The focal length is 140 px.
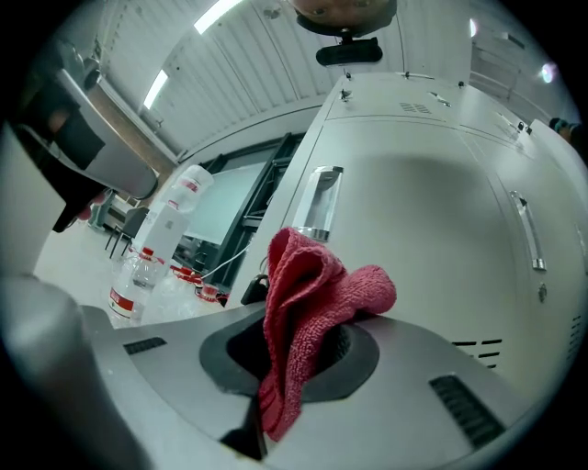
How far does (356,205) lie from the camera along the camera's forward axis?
132 millimetres

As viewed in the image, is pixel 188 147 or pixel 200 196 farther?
pixel 188 147

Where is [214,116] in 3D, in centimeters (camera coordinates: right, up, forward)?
(-164.0, 238.0, 209.4)

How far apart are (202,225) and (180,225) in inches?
32.80

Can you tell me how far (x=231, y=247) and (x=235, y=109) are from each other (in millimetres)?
2559

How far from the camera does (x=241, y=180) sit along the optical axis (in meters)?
1.850

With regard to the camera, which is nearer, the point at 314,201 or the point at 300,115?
the point at 314,201

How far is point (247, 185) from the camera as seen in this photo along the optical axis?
67.11 inches

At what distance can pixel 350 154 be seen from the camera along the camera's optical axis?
17.1cm

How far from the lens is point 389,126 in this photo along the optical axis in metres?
0.176

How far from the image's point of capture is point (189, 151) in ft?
10.081

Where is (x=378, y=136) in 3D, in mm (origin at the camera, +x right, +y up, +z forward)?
(132, 151, 172)

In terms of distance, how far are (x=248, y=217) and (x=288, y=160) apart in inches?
31.64

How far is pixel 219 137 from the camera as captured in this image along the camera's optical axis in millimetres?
2470

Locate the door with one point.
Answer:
(432, 221)

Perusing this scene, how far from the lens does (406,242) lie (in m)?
0.099

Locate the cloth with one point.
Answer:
[308, 304]

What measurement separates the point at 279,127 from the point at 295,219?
241.8 centimetres

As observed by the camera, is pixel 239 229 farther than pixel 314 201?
Yes
